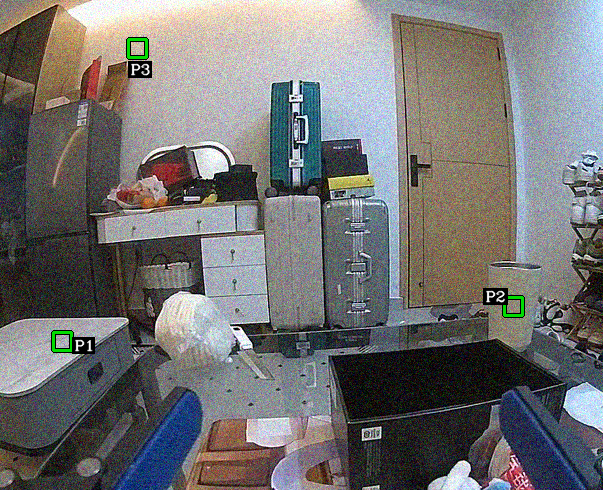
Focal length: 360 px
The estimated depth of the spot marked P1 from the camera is 2.7 ft.
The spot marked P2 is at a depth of 1.4 ft.
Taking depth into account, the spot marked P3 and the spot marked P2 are 9.1 ft apart.
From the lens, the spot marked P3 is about 7.0 ft away.
